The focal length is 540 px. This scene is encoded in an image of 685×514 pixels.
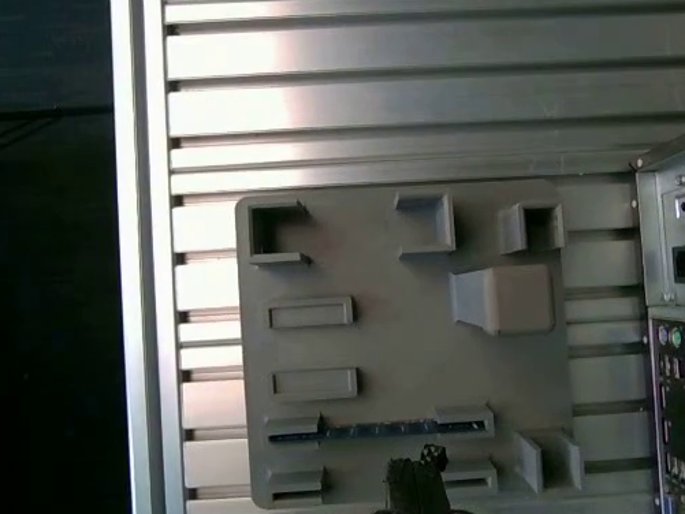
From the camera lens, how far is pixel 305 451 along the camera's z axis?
1.172 feet

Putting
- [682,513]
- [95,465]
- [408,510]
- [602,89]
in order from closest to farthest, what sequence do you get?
[408,510]
[682,513]
[602,89]
[95,465]

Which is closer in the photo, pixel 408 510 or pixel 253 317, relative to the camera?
pixel 408 510

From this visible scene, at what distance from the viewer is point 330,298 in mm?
352

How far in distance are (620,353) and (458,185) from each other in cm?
16.2

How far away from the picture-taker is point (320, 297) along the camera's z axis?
14.25 inches

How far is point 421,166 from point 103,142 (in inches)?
42.37

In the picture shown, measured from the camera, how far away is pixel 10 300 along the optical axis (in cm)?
123.8

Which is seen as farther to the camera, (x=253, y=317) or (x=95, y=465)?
(x=95, y=465)

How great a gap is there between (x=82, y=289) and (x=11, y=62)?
563mm

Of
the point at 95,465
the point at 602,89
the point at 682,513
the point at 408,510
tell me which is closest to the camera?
the point at 408,510

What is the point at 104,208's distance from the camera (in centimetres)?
124.1

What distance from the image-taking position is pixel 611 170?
36.6 cm

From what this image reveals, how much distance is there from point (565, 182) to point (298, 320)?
20.7 cm

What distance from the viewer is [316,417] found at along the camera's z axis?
0.352m

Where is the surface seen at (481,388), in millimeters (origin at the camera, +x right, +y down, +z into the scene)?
(93, 88, 356)

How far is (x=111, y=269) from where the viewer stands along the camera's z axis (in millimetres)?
1231

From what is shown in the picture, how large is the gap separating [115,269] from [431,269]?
1034 mm

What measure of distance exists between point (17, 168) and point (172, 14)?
106.5 centimetres

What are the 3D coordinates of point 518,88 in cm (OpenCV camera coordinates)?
(12.3, -11.8, 37.3)

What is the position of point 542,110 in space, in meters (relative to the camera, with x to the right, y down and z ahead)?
(0.139, -0.102, 0.371)

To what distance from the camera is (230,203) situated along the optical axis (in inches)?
14.89
